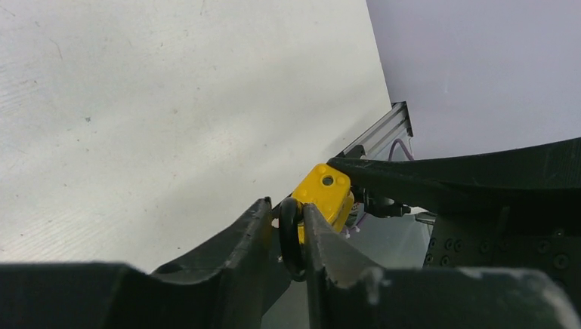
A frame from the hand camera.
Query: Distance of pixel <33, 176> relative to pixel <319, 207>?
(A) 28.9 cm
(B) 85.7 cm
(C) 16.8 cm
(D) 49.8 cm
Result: (A)
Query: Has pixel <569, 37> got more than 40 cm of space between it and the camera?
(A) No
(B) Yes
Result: (B)
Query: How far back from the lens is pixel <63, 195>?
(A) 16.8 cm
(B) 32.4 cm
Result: (B)
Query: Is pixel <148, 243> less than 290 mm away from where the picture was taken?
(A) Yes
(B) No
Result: (B)
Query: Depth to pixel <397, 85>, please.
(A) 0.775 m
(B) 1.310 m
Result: (A)
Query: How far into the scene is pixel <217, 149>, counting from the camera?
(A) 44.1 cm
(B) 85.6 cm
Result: (A)
